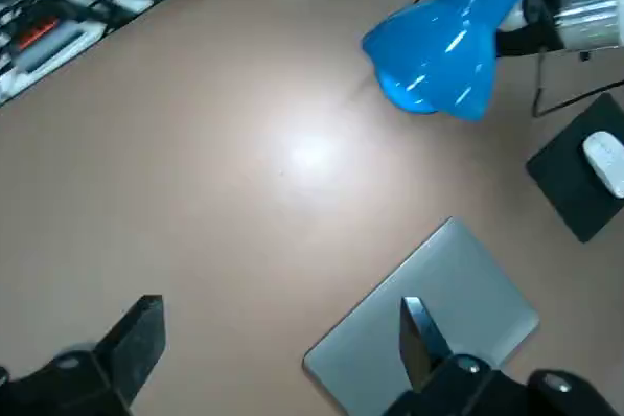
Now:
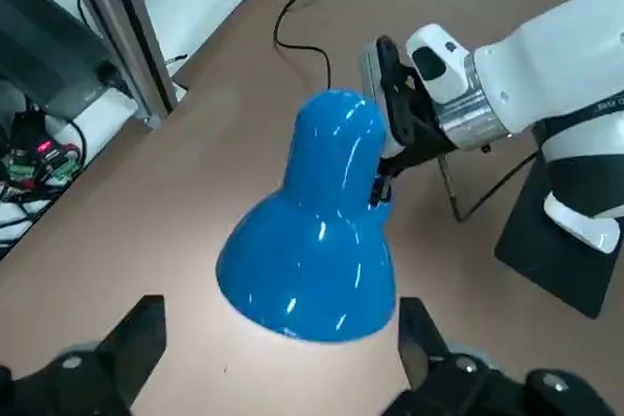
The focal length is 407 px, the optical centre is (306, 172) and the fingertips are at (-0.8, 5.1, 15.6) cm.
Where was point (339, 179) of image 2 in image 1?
out of view
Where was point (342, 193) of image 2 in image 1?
[488, 4]
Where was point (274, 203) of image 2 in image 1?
[429, 3]
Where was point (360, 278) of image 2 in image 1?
[476, 74]
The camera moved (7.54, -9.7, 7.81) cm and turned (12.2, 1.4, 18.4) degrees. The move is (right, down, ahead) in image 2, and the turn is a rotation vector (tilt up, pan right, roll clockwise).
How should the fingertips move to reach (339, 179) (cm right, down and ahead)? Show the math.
Same point in image 1: out of view, so can't triangulate
Estimated depth ≈ 22.0 cm
Right of the camera = (x − centre x) × depth ÷ focal length = (339 − 306) × 22.0 ÷ 407 = 1.8 cm
Down from the camera = (y − centre y) × depth ÷ focal length = (179 − 172) × 22.0 ÷ 407 = 0.4 cm
Offset = (right, down, depth) − fingertips = (1.8, 0.4, 22.0) − (-0.8, 5.1, 15.6) = (2.6, -4.7, 6.4) cm
Between the fingers? no
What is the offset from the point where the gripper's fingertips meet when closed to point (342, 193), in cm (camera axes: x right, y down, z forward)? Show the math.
Same point in image 1: (488, 4)
Lens distortion: small
Without the rotation = (488, 4) rotated by (-12.2, -1.4, -18.4) degrees = (420, 56)
Parallax in y = 56 − 193 = -137 px
Pixels from centre = 56 − 172 = -116 px
Depth = (focal length × move down − pixels from centre × move ahead) ÷ parallax = (407 × (-9.7) − (-116) × 7.81) ÷ (-137) = (-3947.9 − (-905.96)) ÷ (-137) = -3041.94 ÷ (-137) = 22.2 cm
Right of the camera = (x − centre x) × depth ÷ focal length = (342 − 306) × 22.2 ÷ 407 = 2.0 cm
Down from the camera = (y − centre y) × depth ÷ focal length = (193 − 172) × 22.2 ÷ 407 = 1.1 cm
Offset = (right, down, depth) − fingertips = (2.0, 1.1, 22.2) − (-0.8, 5.1, 15.6) = (2.8, -4.0, 6.6) cm
Between the fingers? no
